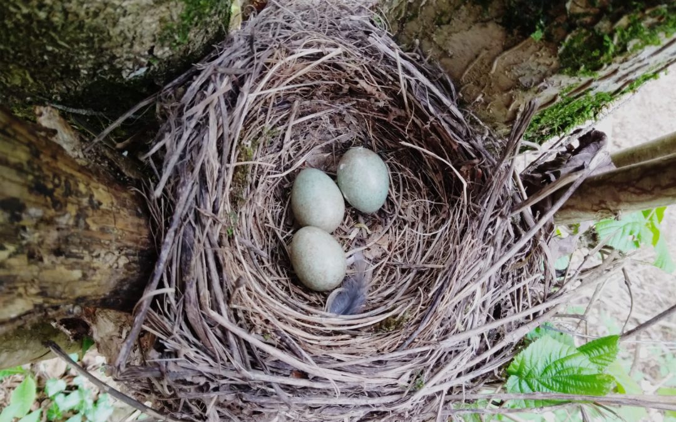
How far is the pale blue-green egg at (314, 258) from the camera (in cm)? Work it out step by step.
Edges: (317, 227), (317, 291)
Real span ~ 2.4 cm
Apparent span = 291 - 227 = 64 px
Focal length ~ 620 px
Distance = focal length * real span / apparent span = 620 * 2.4 / 64 = 23.2 cm
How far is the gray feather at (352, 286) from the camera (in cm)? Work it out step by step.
Edges: (362, 253), (327, 312)
Real span ~ 2.7 cm
Apparent span = sqrt((362 - 327)**2 + (312 - 253)**2) = 69 px
Distance = focal length * real span / apparent span = 620 * 2.7 / 69 = 24.3 cm
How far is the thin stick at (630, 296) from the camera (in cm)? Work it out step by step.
Edges: (625, 267), (624, 332)
Real span ~ 2.4 cm
Apparent span = sqrt((625 - 624)**2 + (332 - 267)**2) = 65 px
Distance = focal length * real span / apparent span = 620 * 2.4 / 65 = 22.9 cm
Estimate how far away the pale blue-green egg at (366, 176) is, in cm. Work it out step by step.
Edges: (363, 147), (363, 212)
Real span ~ 2.6 cm
Apparent span = 212 - 147 = 65 px
Distance = focal length * real span / apparent span = 620 * 2.6 / 65 = 24.8 cm
